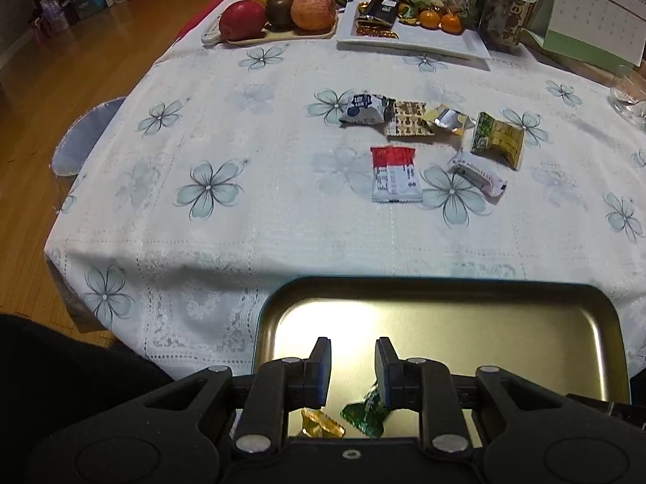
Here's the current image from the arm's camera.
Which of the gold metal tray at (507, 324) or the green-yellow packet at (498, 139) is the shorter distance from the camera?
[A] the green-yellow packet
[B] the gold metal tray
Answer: [B] the gold metal tray
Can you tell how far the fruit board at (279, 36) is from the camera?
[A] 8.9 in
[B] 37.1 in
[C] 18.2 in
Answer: [C] 18.2 in
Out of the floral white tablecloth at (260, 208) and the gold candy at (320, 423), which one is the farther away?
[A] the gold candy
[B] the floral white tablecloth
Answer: [B] the floral white tablecloth
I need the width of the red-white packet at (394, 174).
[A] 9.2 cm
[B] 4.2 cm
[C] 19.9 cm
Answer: [B] 4.2 cm
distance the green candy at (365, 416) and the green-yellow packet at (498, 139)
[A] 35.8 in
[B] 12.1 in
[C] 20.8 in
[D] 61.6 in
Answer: [B] 12.1 in
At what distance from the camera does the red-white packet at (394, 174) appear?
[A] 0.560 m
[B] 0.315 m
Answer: [B] 0.315 m
